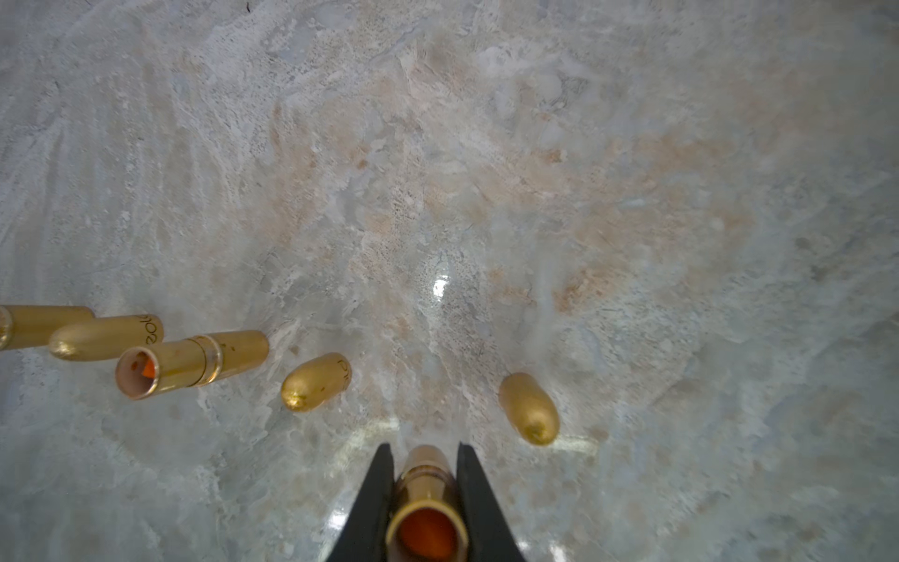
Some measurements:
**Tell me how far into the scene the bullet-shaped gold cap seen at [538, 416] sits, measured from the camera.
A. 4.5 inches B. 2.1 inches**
A

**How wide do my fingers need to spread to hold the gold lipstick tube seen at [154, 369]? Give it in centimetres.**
1.7 centimetres

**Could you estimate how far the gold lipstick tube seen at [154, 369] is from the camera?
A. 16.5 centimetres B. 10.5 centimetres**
B

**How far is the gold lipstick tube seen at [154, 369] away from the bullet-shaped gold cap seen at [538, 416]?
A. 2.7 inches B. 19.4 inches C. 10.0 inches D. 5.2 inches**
D

